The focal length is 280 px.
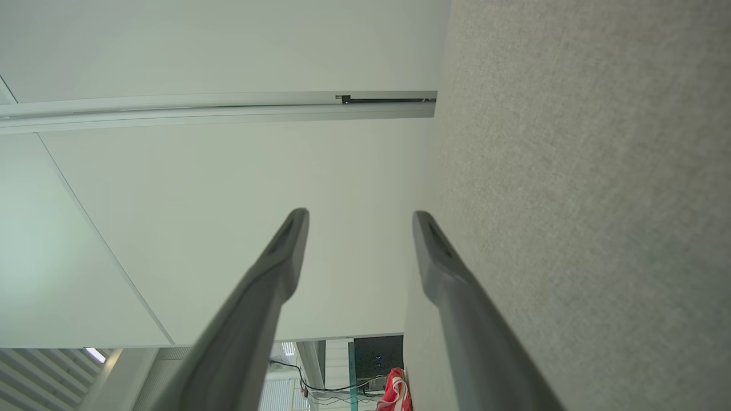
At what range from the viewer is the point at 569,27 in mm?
137

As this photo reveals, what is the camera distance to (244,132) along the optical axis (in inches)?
27.09

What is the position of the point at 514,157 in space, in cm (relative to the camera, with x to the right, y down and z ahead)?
(10.1, -3.0, 18.5)

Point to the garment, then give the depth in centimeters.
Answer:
(397, 394), 59.5 centimeters

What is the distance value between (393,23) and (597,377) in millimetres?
640

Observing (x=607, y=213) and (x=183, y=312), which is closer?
(x=607, y=213)

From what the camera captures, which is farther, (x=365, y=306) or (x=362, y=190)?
(x=365, y=306)

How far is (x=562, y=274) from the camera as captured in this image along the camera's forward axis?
0.15 metres

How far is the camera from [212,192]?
77.4 cm

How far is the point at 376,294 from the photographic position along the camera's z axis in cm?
109.1

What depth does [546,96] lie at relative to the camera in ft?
0.51

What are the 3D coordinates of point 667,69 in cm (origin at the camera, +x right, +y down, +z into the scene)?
(11.1, -4.9, 9.5)

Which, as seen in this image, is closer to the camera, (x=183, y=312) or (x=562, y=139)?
(x=562, y=139)

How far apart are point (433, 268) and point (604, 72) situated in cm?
12.3

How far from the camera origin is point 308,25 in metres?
0.57

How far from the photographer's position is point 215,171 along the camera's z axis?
741mm

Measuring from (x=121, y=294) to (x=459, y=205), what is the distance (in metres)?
1.21

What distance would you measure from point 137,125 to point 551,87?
0.83 metres
